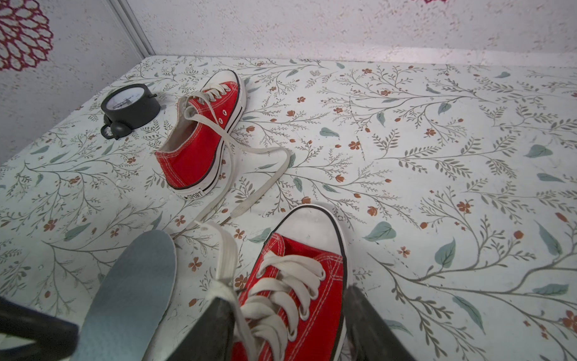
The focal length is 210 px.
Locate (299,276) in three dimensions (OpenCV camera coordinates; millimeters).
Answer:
(9, 71, 169)

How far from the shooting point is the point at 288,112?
1.214ft

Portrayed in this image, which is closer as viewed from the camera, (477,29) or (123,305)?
(123,305)

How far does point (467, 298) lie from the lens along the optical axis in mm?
184

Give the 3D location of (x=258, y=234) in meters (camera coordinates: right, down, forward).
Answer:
(-0.034, 0.058, 0.246)

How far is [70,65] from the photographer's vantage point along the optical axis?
1.651 feet

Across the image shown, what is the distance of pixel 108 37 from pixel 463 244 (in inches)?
33.32

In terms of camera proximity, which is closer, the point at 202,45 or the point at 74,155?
the point at 74,155

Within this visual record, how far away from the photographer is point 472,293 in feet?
0.609

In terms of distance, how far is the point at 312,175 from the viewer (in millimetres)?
285

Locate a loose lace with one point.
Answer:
(227, 255)

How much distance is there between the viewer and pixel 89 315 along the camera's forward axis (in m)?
0.208

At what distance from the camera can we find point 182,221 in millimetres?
270

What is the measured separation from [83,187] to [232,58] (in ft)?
1.294

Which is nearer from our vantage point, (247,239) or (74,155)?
(247,239)

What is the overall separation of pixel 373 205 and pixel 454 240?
82 millimetres

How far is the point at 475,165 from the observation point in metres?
0.259

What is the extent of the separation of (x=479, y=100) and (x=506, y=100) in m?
0.034
